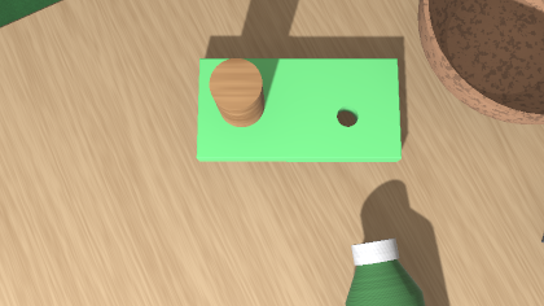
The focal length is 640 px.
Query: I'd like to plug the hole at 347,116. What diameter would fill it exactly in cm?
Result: 1.5
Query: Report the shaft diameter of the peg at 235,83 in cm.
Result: 3.3
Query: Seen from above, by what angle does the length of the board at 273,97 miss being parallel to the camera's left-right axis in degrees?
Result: 0
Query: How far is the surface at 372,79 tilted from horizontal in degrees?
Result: 0
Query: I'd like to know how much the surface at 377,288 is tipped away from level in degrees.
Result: 32
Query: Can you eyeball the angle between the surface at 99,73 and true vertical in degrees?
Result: 90
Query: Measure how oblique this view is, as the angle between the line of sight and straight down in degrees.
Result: 8
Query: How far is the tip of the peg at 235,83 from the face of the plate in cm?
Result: 6.1
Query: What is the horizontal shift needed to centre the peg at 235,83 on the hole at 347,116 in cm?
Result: 7.6
